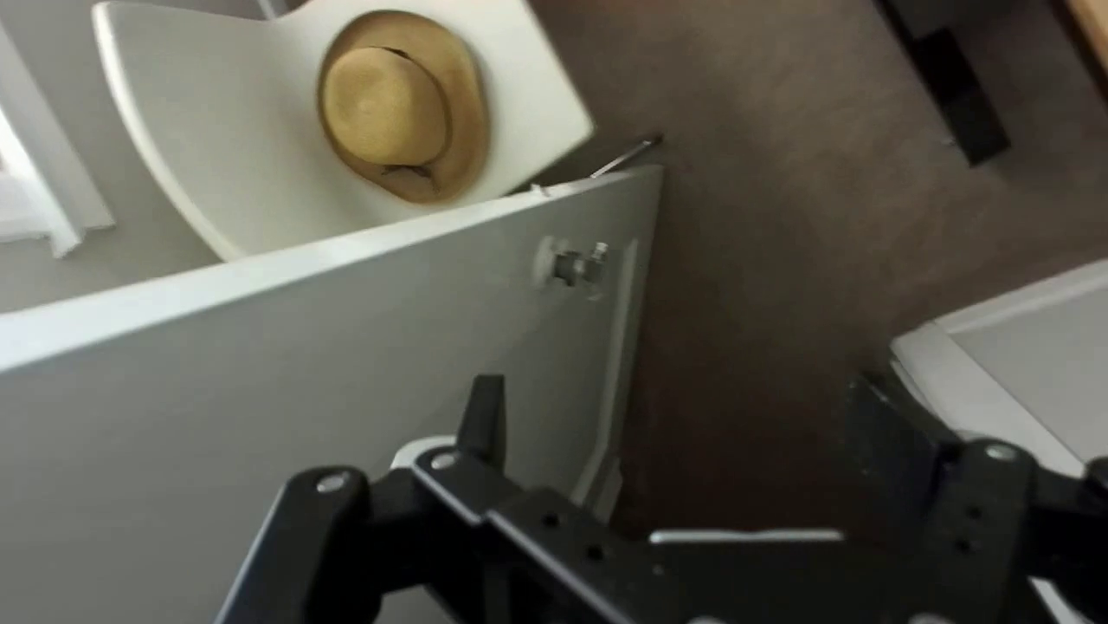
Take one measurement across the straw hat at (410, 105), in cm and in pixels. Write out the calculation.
Physical size ≈ 26.0 cm
Endpoints: (323, 122), (480, 92)
Size in pixels = sqrt((480 - 323)^2 + (122 - 92)^2) = 160 px
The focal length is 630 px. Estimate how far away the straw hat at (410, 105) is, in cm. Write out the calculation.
Depth = focal length * physical size / size in pixels = 630 * 26.0 / 160 = 102.4 cm
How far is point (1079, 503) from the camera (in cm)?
11.0
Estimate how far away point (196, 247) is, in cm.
106.5
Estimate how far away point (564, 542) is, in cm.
8.7
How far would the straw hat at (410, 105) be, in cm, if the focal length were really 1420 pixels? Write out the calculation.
Depth = focal length * physical size / size in pixels = 1420 * 26.0 / 160 = 230.8 cm
